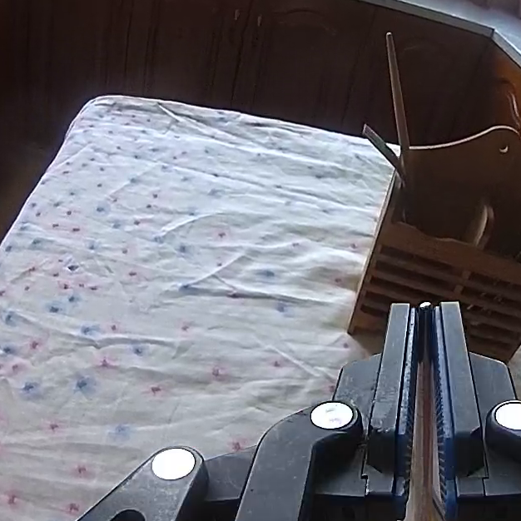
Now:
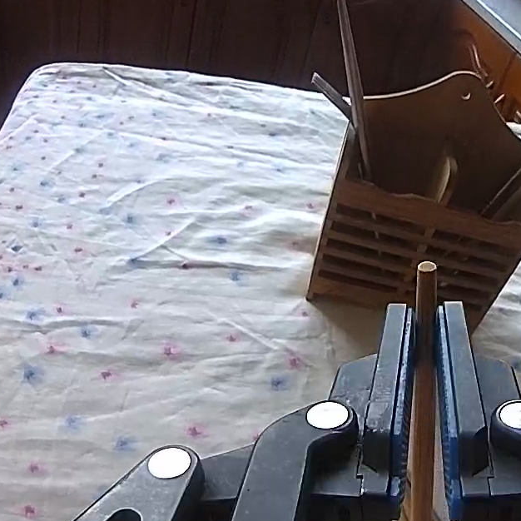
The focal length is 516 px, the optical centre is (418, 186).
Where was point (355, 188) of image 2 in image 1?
[398, 231]
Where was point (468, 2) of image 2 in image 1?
[508, 52]
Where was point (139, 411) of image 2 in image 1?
[186, 425]
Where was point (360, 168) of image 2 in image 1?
[404, 212]
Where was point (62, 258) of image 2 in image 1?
[117, 280]
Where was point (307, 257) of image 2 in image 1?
[350, 293]
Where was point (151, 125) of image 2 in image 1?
[203, 161]
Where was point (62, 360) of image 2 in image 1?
[113, 373]
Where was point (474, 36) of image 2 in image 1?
[514, 85]
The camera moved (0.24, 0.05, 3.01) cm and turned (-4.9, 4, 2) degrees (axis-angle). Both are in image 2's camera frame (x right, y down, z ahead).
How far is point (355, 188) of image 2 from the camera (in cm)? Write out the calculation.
Same point in image 1: (398, 231)
Lens distortion: small
Without the rotation = (398, 231) rotated by (4.9, -4, -2) degrees = (363, 188)
Disparity in x = 363 - 355 = 8 px, too small to triangulate
Depth ≈ 33.1 cm
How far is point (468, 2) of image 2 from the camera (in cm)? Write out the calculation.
Same point in image 1: (508, 52)
Lens distortion: too large to triangulate
Depth ≈ 135.3 cm
